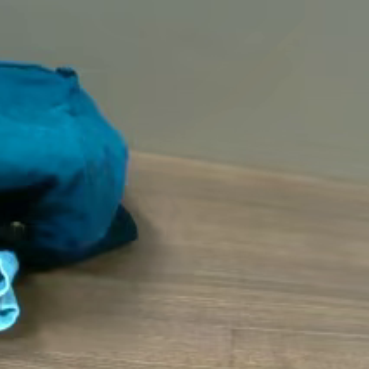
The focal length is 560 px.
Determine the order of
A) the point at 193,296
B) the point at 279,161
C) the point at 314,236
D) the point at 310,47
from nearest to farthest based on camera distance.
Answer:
the point at 193,296, the point at 314,236, the point at 310,47, the point at 279,161

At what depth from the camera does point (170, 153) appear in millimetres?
626

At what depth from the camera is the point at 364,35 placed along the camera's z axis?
56.9cm

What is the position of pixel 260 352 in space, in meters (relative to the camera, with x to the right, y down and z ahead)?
(0.050, 0.111, 0.364)

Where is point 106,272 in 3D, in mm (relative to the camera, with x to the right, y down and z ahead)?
(-57, 66, 414)

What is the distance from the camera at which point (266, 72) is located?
1.919ft

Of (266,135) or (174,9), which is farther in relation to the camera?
(266,135)

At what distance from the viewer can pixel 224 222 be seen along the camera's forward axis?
0.511m

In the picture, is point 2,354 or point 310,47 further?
point 310,47

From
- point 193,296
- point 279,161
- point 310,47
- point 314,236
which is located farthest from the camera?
point 279,161

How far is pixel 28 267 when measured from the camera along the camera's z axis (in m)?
0.397

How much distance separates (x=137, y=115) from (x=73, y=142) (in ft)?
0.868

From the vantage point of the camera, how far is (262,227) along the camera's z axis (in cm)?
51.3

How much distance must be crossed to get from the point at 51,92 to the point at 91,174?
13.7cm

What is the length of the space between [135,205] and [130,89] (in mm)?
141

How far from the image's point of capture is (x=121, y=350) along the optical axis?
1.130ft

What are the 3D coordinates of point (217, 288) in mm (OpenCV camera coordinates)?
(25, 78, 419)

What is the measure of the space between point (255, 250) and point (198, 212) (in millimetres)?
71

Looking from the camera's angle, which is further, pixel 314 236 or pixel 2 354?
pixel 314 236

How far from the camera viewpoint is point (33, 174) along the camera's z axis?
314 millimetres

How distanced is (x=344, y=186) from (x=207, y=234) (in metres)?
0.219

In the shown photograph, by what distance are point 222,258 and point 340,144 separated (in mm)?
245

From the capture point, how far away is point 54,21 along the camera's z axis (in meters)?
0.556
